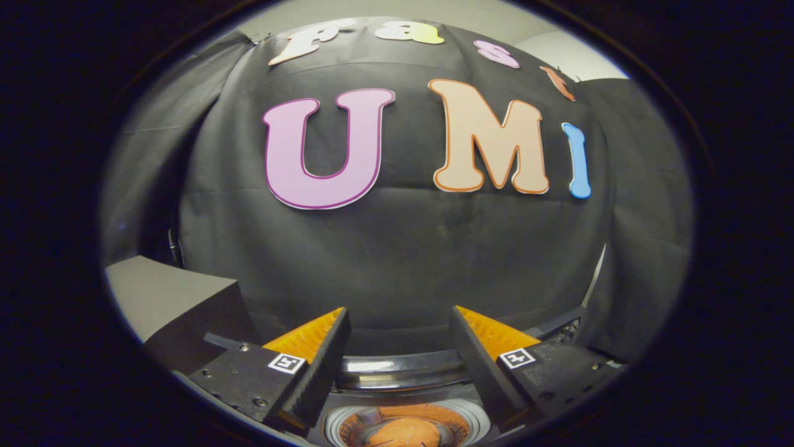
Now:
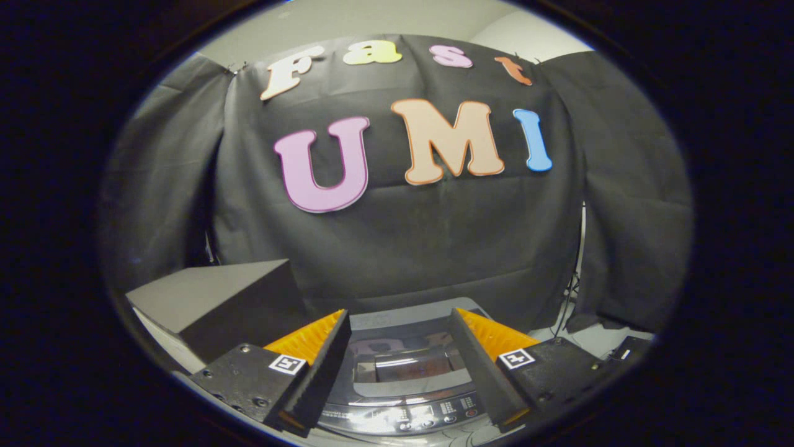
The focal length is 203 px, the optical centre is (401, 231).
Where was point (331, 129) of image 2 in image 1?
[341, 99]
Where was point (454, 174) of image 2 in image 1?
[495, 185]
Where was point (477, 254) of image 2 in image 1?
[498, 290]
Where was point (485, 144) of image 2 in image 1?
[533, 155]
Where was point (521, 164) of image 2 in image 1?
[563, 187]
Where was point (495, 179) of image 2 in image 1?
[535, 200]
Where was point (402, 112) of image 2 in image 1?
[442, 92]
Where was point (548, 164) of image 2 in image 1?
[588, 191]
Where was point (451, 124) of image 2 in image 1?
[500, 121]
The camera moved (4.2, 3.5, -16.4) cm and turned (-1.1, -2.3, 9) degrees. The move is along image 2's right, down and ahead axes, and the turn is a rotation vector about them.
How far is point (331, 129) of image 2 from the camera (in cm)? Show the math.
In image 1: (341, 99)
Lens distortion: too large to triangulate
Depth by eye ~ 50.2 cm
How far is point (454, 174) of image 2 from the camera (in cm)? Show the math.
In image 1: (495, 185)
Lens distortion: too large to triangulate
Depth by eye ~ 54.4 cm
